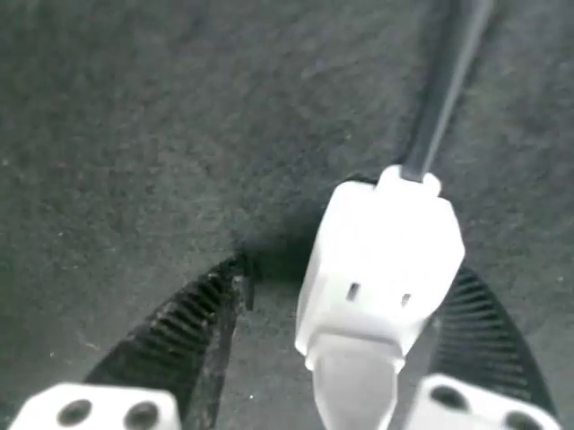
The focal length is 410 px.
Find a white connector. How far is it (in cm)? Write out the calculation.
Location: (387, 255)
Opposite edges: (306, 271), (426, 320)
Span in the image = sqrt((426 - 306)^2 + (320 - 271)^2) = 130 px
Actual span: about 3.4 cm
Distance from the camera = focal length * actual span / span in the image = 410 * 3.4 / 130 = 10.7 cm
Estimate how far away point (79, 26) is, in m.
0.079
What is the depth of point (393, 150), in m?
0.092
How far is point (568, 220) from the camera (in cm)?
9.7
